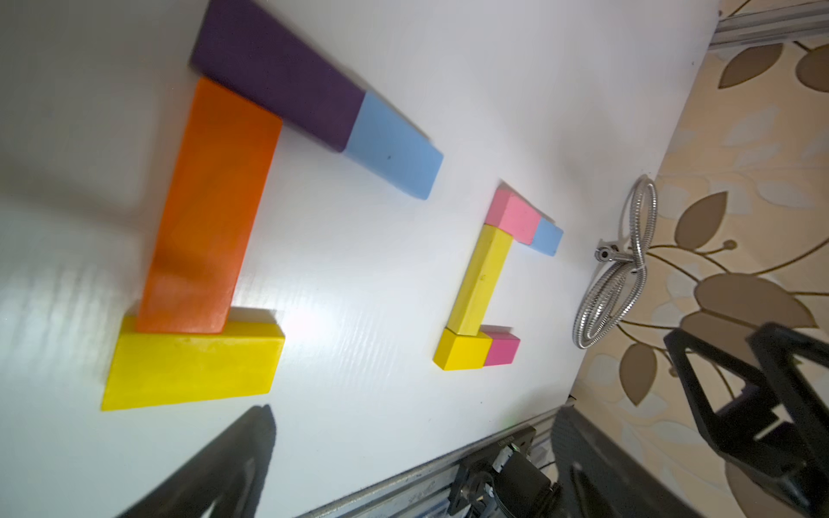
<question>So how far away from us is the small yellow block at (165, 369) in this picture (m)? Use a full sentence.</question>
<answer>The estimated depth of the small yellow block at (165, 369) from the camera is 0.114 m.</answer>
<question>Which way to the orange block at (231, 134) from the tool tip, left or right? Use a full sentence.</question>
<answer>Relative to the end effector, the orange block at (231, 134) falls on the left.</answer>
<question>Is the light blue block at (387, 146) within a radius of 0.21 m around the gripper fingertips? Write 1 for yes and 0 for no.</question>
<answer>1</answer>
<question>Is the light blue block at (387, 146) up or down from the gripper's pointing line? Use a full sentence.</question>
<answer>In the gripper's own frame, the vertical direction toward the light blue block at (387, 146) is up.</answer>
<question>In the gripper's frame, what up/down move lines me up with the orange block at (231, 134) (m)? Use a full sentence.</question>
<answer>The up/down move of the end effector in its own frame that lines it up with the orange block at (231, 134) is 0.078 m up.</answer>
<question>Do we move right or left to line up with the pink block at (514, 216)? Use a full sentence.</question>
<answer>The side of the gripper that the pink block at (514, 216) is on is the right.</answer>
